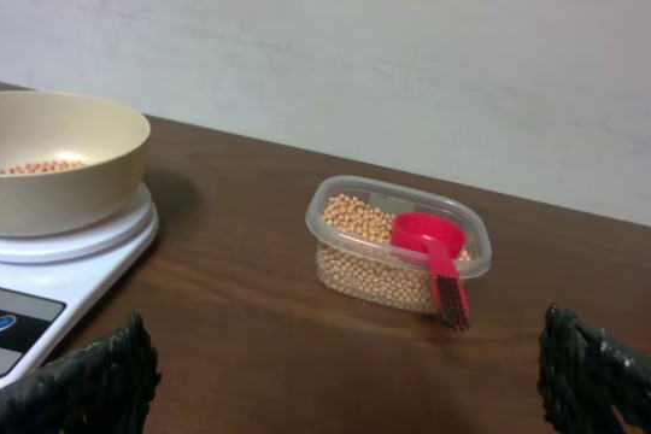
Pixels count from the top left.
1. Is it a move to the right to line the TCP up with the bowl @ (23, 127)? (Y/N)
N
2. Should you shift left or right to be lined up with the red scoop? Tell me briefly.
Confirmed: right.
3. Horizontally speaking, is the blue MODE button @ (1, 323) right of the tool tip? (Y/N)
N
4. How far is the scale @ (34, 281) from me, looking through this camera? (Unit: cm) Tell me briefly.
27.5 cm, roughly.
